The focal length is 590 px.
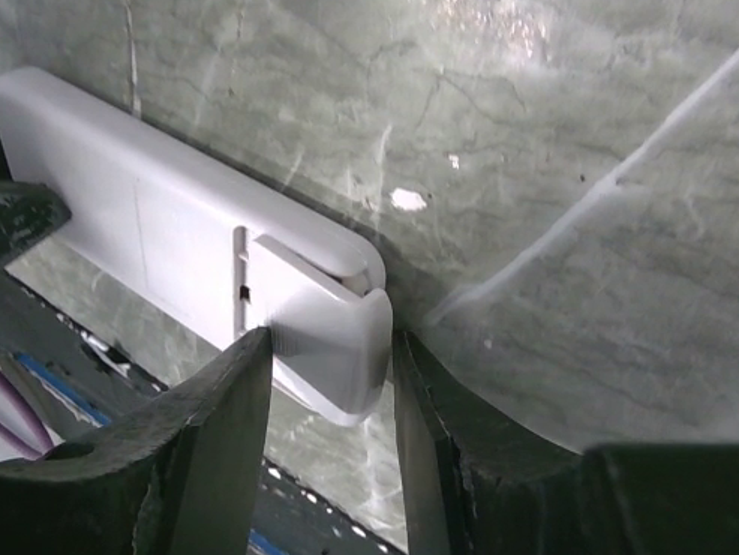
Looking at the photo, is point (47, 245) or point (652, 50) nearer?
point (652, 50)

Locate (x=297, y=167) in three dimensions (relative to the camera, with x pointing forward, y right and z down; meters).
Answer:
(0.140, -0.017, -0.026)

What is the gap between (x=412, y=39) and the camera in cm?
10.8

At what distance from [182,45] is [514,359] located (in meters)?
0.108

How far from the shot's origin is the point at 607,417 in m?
0.129

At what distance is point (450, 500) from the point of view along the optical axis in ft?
0.201

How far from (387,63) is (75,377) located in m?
0.249

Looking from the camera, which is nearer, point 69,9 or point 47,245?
point 69,9

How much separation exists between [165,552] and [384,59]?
91 mm

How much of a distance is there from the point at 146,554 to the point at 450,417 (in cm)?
4.5

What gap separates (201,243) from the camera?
0.146 m

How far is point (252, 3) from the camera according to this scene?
123 mm

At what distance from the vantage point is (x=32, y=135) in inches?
6.43

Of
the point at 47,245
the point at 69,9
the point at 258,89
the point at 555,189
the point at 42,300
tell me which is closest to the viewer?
the point at 555,189

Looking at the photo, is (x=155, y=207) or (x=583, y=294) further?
(x=155, y=207)

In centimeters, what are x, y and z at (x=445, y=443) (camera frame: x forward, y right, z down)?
(7.8, 1.0, 2.2)

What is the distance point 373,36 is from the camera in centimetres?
11.2

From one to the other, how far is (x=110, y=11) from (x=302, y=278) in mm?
87

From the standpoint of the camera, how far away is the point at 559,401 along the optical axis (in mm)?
134

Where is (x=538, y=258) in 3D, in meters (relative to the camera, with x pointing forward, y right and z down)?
(0.118, 0.034, -0.004)

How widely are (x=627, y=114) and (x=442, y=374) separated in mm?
54

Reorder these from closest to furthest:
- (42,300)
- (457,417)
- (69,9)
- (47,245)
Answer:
(457,417) → (69,9) → (47,245) → (42,300)

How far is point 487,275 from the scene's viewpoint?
0.126 m
